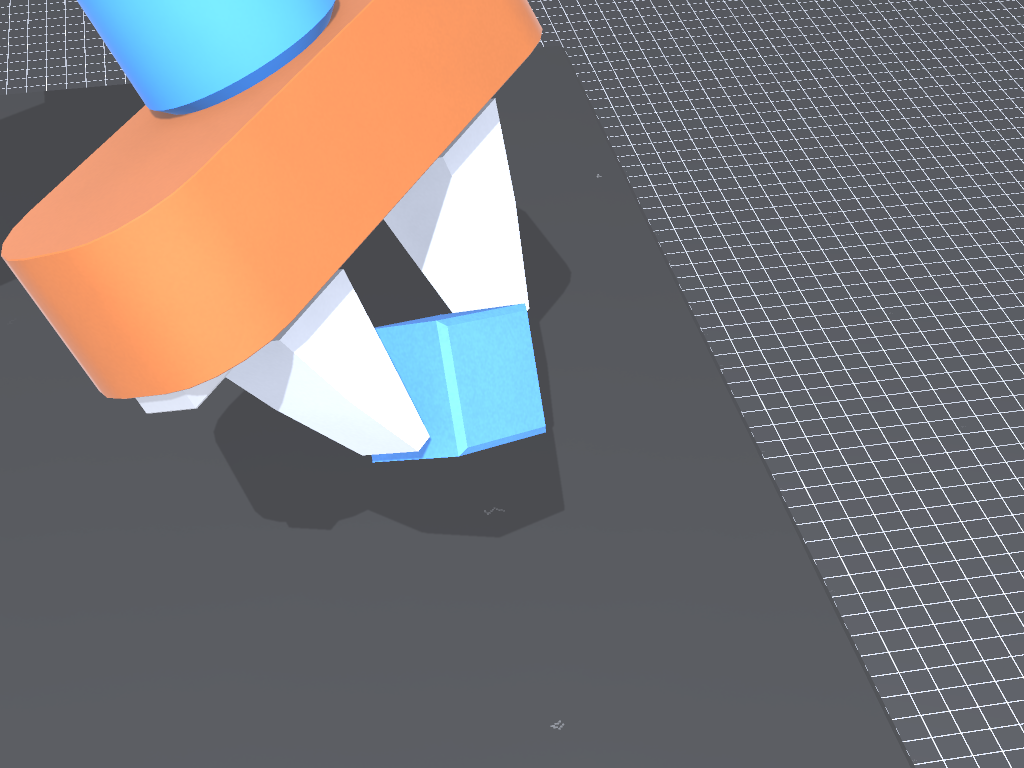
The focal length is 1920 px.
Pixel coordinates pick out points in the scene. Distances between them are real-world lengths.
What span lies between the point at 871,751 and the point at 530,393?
13.9cm

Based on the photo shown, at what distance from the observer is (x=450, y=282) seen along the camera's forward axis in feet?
1.351

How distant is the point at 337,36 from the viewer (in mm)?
352

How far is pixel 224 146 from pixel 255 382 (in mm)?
58

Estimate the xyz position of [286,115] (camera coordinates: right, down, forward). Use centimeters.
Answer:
(-4.0, -4.8, 34.1)

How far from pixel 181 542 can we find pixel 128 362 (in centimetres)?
20.0

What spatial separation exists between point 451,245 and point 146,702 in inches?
6.13

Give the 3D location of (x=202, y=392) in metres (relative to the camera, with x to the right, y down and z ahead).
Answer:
(-0.055, 0.002, 0.345)

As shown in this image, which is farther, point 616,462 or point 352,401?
point 616,462

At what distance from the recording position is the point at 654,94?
2213 mm

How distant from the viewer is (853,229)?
1.972m

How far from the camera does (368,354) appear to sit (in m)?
0.370

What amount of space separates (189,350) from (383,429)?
0.182 ft

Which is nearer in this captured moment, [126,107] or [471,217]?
[471,217]

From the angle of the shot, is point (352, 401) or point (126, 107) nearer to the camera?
point (352, 401)

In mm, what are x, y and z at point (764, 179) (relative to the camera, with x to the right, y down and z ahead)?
(270, -219, 2055)

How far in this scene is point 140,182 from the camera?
33.7cm

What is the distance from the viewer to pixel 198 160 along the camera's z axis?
1.083ft

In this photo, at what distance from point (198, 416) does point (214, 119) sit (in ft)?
0.797

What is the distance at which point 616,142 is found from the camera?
2.121 metres

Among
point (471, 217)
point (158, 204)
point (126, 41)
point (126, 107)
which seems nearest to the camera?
point (158, 204)

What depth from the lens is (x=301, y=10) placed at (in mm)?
351

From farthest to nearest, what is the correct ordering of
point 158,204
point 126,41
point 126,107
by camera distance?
1. point 126,107
2. point 126,41
3. point 158,204
